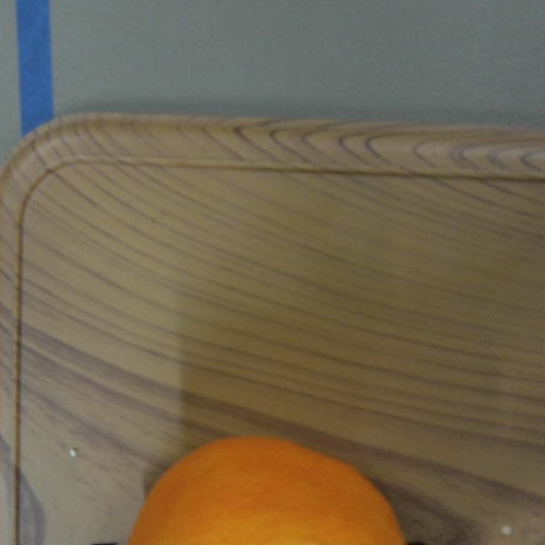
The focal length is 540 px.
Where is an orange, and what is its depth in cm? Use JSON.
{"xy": [245, 489], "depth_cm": 11.7}
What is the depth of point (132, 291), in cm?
14.9
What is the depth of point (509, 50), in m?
0.147
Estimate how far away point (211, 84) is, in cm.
15.5
